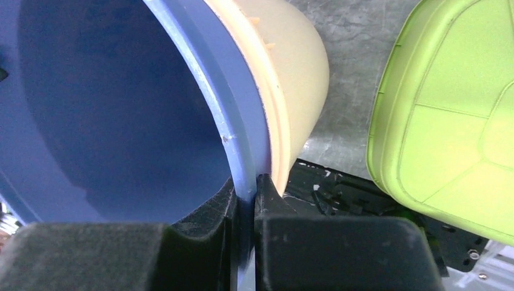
how much left or right till im lined up with the blue container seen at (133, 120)
Answer:
It comes to 11.8 centimeters to the left.
From the fingertips, how far forward (along the gripper axis) is the blue container?
Answer:
Estimated 9.6 centimeters.
